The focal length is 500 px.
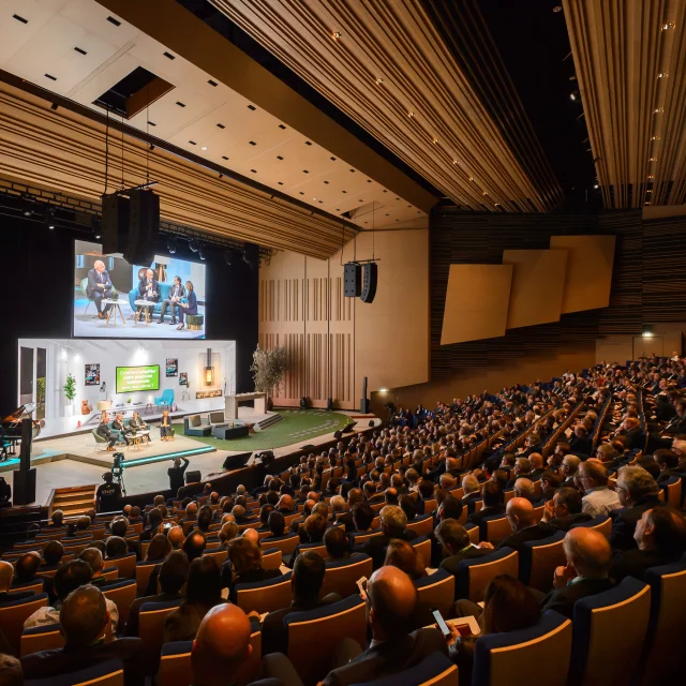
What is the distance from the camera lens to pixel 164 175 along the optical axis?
458 inches

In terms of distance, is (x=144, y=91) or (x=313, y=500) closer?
(x=313, y=500)

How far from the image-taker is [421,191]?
17156mm

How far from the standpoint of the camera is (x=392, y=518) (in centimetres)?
316

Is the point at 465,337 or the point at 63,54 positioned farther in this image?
the point at 465,337

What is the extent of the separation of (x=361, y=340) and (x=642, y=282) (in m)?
10.3

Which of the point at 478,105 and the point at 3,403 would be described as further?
the point at 3,403

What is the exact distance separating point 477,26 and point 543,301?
10.7m

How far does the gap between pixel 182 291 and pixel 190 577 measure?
660 inches

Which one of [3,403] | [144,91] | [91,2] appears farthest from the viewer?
[3,403]

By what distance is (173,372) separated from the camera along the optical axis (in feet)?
61.5

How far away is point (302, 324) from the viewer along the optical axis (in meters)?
22.0

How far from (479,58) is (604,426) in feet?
22.4

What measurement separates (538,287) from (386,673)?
1726 cm

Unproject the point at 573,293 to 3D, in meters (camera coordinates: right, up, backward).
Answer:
(7.88, 1.70, -16.94)

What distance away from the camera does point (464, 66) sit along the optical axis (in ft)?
29.7

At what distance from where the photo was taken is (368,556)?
2.78 m

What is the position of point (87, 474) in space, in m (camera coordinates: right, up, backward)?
(-5.77, -2.96, -11.20)

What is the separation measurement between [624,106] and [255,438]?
12519 millimetres

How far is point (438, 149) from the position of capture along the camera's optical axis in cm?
1239

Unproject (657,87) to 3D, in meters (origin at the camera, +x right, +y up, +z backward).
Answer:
(5.66, 4.60, -8.92)

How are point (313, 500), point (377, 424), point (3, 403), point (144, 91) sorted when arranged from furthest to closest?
1. point (377, 424)
2. point (3, 403)
3. point (144, 91)
4. point (313, 500)

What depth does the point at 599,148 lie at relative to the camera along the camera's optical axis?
474 inches
